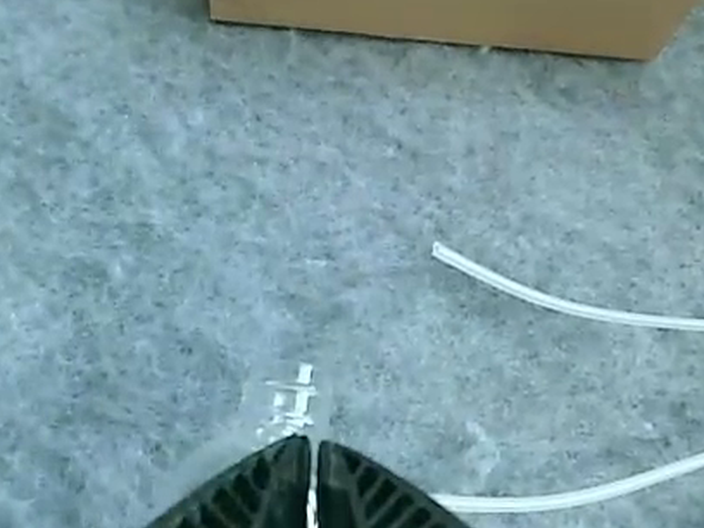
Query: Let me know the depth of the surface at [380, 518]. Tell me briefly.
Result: Looking through the camera, the surface at [380, 518] is about 0.105 m away.
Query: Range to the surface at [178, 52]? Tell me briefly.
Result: The camera sees the surface at [178, 52] at a depth of 0.232 m.
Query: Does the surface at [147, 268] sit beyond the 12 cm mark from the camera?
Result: Yes
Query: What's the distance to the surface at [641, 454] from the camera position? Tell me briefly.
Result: From the lens, the surface at [641, 454] is about 0.185 m away.
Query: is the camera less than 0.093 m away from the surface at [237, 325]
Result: No
